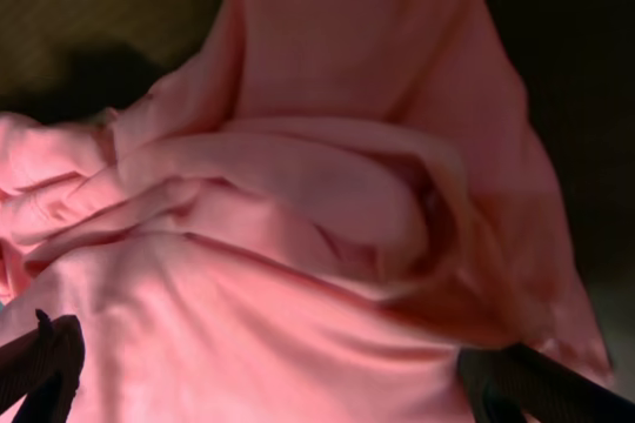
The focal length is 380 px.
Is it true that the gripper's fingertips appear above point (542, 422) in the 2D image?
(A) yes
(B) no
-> A
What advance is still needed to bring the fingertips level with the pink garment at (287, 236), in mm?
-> 10 mm
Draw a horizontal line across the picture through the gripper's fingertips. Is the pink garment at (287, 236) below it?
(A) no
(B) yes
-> A
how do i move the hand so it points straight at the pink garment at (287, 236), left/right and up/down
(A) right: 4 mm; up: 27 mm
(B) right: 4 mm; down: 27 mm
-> A
